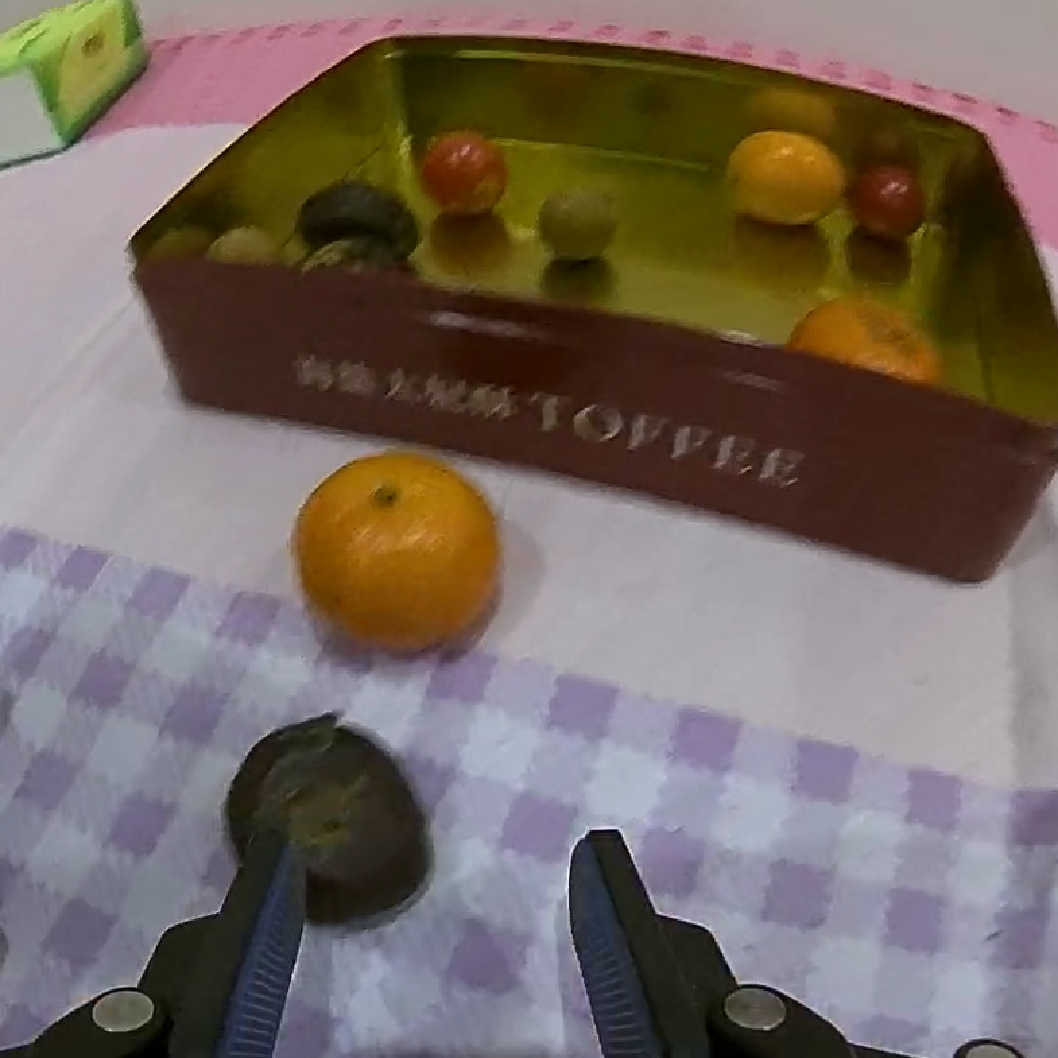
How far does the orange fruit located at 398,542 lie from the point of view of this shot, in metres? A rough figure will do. Approximately 0.15 metres.
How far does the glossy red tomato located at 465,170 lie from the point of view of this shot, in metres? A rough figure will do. Approximately 0.25 metres.
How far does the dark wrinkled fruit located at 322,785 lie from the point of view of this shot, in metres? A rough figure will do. Approximately 0.14 metres.
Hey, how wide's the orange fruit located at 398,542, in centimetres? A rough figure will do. Close to 4 centimetres.
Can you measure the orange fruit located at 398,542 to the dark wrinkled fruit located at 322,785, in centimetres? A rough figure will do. Somewhere around 5 centimetres.
